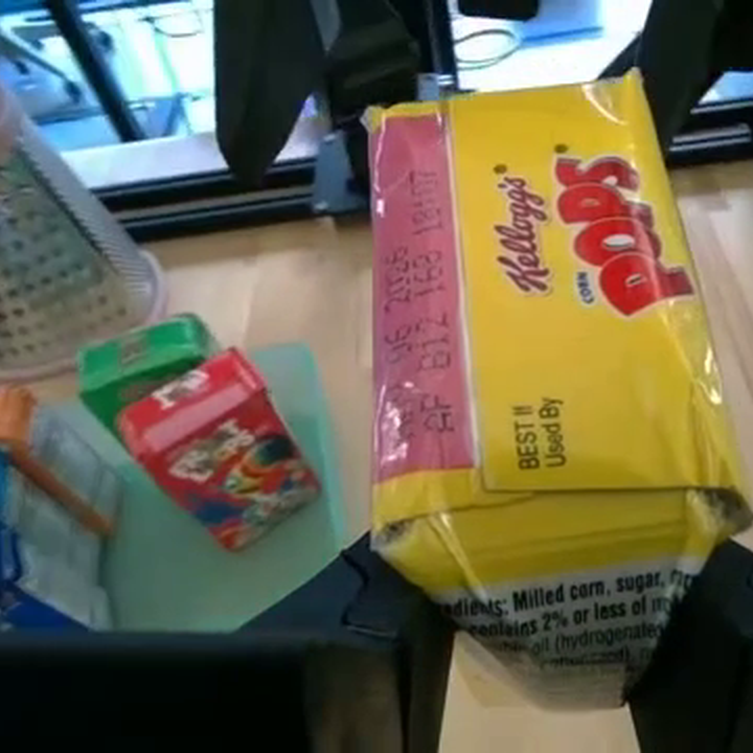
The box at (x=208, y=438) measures 7.1 centimeters across.
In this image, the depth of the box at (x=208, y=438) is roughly 36.3 centimeters.
